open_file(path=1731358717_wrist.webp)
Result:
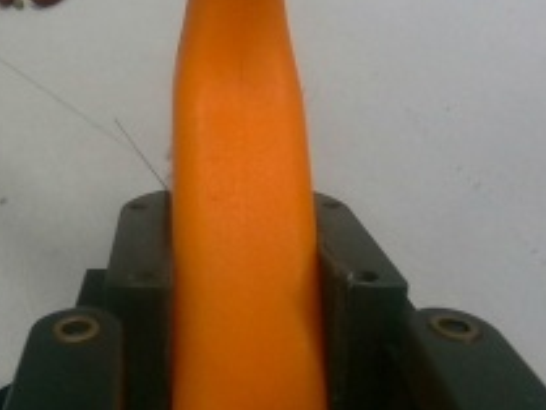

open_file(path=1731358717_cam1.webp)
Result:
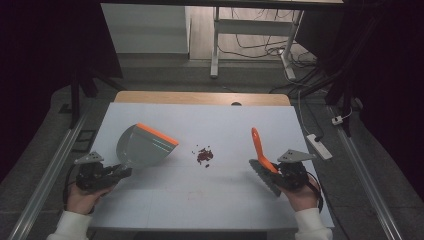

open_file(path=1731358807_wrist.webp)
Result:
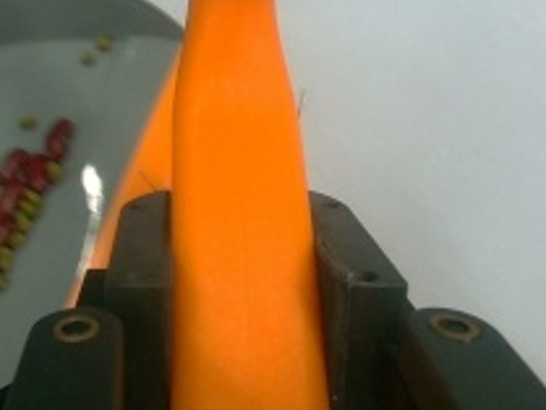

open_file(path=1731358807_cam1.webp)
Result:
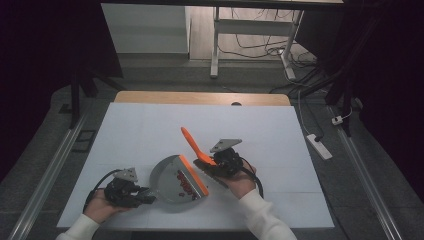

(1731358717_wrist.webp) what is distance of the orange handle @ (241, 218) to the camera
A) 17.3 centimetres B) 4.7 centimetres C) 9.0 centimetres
C) 9.0 centimetres
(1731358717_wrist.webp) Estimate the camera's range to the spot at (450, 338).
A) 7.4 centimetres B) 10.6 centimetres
A) 7.4 centimetres
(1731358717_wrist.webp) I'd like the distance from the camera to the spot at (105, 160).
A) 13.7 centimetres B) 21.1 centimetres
B) 21.1 centimetres
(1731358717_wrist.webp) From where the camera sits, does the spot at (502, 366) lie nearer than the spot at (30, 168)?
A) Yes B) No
A) Yes
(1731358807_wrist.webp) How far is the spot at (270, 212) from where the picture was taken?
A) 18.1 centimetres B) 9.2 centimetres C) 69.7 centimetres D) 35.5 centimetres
B) 9.2 centimetres
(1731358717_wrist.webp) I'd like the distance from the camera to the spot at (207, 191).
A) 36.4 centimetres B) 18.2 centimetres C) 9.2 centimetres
C) 9.2 centimetres
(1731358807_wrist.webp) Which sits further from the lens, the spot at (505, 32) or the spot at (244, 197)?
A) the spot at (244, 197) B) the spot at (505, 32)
B) the spot at (505, 32)
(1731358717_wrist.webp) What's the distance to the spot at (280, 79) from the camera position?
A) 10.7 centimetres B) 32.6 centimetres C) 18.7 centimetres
A) 10.7 centimetres
